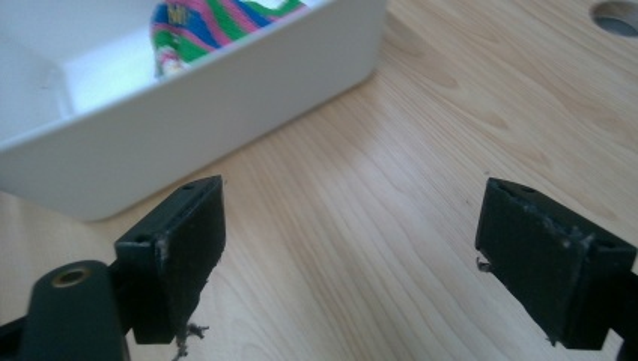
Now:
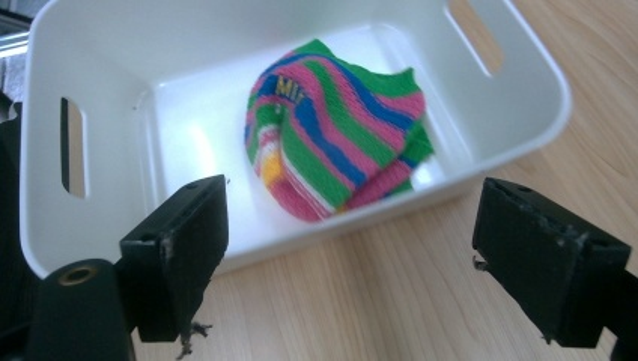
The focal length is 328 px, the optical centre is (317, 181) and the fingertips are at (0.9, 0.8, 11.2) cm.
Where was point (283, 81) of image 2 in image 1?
[173, 9]
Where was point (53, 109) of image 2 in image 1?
out of view
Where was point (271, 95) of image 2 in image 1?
[165, 23]
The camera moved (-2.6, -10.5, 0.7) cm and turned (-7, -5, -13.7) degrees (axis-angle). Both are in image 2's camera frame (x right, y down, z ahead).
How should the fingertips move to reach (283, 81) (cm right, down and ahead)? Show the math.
Match in image 1: (173, 9)
Lens distortion: small
With the camera's turn undone = (173, 9) rotated by (7, 5, 13.7) degrees = (247, -68)
Disparity in y = -68 - 81 = -149 px
Pixels from centre = -68 - 181 = -249 px
Depth = (focal length * move down - pixels from centre * move ahead) / disparity = (328 * (-10.5) - (-249) * 0.7) / (-149) = (-3444 - (-174.3)) / (-149) = -3269.7 / (-149) = 21.9 cm
Right of the camera = (x - centre x) * depth / focal length = (283 - 317) * 21.9 / 328 = -2.3 cm
Down from the camera = (y - centre y) * depth / focal length = (81 - 181) * 21.9 / 328 = -6.7 cm
Offset = (right, down, depth) - fingertips = (-2.3, -6.7, 21.9) - (0.9, 0.8, 11.2) = (-3.2, -7.5, 10.7) cm
Is that point where the fingertips would close? no
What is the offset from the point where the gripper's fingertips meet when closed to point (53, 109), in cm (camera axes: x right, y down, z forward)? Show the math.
Match in image 1: out of view, so can't triangulate
Depth by eye ≈ 19.2 cm
Right of the camera ≈ -15.7 cm
Down from the camera ≈ -4.3 cm
Offset = (right, down, depth) - fingertips = (-15.7, -4.3, 19.2) - (0.9, 0.8, 11.2) = (-16.6, -5.1, 8.0) cm
Is that point where the fingertips would close? no
